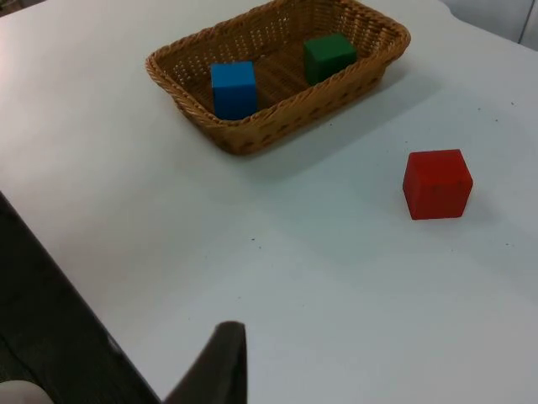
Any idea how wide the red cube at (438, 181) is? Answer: 2.7 inches.
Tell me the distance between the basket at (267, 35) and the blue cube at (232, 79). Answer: 6.0 inches.
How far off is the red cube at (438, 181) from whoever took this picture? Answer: 19.0 inches.
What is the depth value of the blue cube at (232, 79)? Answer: 23.2 inches.
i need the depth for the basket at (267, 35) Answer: 27.7 inches.
